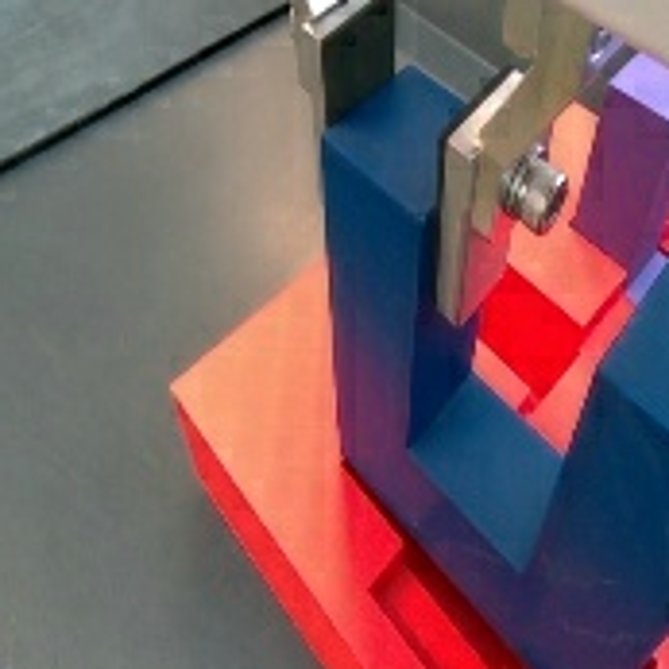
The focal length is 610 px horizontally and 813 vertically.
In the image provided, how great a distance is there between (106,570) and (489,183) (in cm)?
20.8

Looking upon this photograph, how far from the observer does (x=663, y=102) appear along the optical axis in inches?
8.43

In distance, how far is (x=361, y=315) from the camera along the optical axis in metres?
0.161

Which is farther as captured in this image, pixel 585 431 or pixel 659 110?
pixel 659 110

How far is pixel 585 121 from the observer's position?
0.300 metres

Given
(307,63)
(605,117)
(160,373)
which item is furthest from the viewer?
(160,373)

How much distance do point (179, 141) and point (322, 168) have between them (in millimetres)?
275

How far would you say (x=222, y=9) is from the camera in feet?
1.462

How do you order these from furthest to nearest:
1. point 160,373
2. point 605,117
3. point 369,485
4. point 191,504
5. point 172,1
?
point 172,1 > point 160,373 > point 191,504 > point 605,117 > point 369,485

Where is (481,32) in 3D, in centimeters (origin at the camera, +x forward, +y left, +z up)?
(43.0, -10.6, 16.3)

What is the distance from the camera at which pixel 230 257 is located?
0.341 m

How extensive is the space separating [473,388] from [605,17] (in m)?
0.129

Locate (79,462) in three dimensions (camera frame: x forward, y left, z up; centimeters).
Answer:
(28.0, 11.5, -4.4)

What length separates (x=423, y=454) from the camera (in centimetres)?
17.7

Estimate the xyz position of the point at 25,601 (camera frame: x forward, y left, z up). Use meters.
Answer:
(0.248, 0.124, -0.081)

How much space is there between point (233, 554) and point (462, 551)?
0.367 ft

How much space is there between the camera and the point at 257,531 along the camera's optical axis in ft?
0.705

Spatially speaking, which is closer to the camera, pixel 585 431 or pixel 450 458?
pixel 585 431

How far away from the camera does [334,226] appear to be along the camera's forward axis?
0.152m

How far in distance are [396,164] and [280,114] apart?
0.942 ft

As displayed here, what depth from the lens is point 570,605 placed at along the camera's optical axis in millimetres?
146

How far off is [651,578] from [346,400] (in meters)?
0.098

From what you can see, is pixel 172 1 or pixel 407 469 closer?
pixel 407 469
